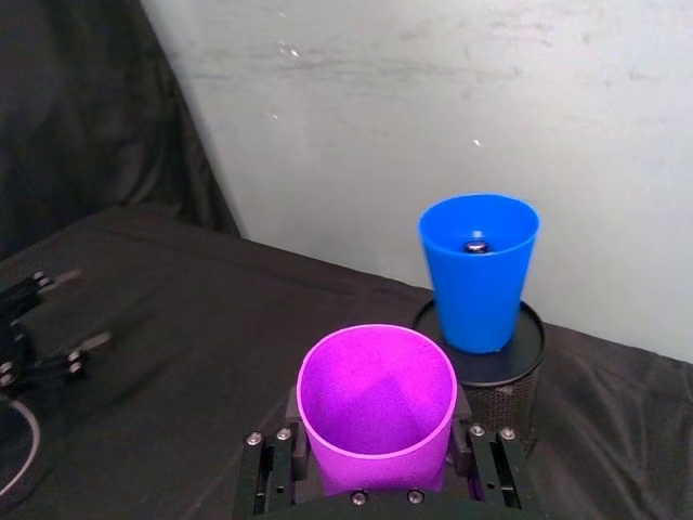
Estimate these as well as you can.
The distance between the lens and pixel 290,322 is forty-five centimetres.
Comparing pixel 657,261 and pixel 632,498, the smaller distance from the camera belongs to pixel 632,498.
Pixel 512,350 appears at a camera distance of twenty-six centimetres.
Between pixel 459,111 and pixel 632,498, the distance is fifty-two centimetres.
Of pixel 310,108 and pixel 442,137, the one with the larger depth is pixel 310,108.
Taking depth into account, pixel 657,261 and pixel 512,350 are forty-nine centimetres apart.
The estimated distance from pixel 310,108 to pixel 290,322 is forty-eight centimetres.
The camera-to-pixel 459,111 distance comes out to sixty-three centimetres.
